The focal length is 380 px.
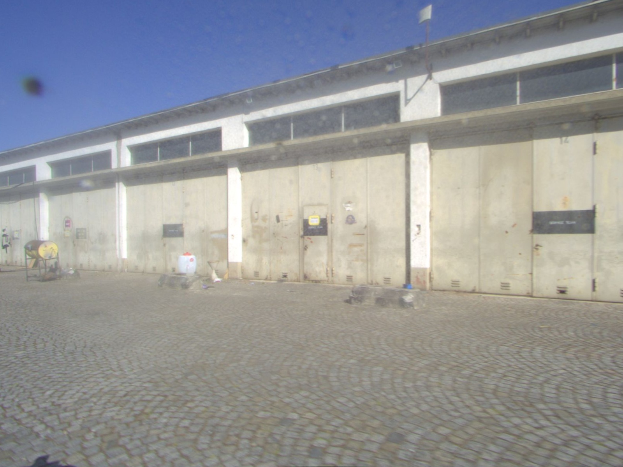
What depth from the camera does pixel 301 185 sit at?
11.2m

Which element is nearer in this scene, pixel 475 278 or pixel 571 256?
pixel 571 256

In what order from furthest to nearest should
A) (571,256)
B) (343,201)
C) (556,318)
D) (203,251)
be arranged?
1. (203,251)
2. (343,201)
3. (571,256)
4. (556,318)

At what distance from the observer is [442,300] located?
26.2ft

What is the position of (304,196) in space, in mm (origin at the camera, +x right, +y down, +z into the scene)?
(-206, -1041, 11128)

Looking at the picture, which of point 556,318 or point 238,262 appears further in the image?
point 238,262

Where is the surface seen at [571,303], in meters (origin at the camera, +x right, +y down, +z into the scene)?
(5.26, 1.36, 7.56)

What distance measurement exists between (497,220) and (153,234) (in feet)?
38.9

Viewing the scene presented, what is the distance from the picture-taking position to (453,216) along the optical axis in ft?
29.4

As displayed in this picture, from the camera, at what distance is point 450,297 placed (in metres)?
8.34

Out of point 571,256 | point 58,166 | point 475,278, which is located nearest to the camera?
point 571,256

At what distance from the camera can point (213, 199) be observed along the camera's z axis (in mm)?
13056

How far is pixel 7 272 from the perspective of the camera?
15.6 m

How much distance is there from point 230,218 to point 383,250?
5.23 m

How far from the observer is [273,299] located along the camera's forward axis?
8409 millimetres

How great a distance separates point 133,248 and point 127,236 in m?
0.57

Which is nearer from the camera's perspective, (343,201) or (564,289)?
(564,289)

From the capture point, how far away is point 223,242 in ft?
41.9

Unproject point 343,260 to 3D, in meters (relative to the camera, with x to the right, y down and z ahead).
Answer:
(0.89, 0.71, 10.45)

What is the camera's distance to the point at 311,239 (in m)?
11.0

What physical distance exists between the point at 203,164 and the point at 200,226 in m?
2.07

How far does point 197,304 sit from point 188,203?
6.52 metres

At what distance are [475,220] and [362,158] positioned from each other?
3.25m
